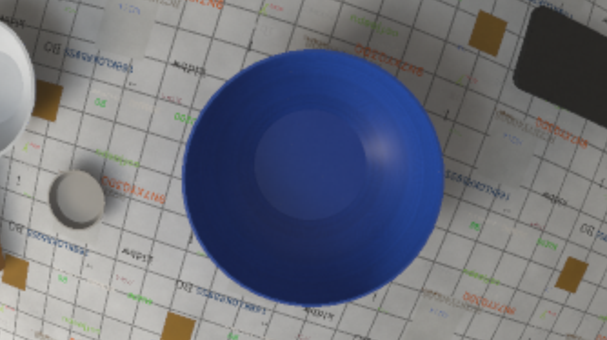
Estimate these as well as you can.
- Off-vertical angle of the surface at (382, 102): 35 degrees
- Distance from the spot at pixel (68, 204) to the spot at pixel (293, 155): 19 centimeters
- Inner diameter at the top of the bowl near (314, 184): 17 centimeters
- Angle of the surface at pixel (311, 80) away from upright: 42 degrees
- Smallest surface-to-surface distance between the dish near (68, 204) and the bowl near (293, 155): 9 centimeters
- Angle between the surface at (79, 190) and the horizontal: 0 degrees
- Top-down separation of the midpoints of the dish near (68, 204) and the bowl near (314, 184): 19 centimeters
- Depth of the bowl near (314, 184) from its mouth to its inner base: 7 centimeters
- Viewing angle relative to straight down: 11 degrees
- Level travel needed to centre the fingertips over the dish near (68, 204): 17 centimeters
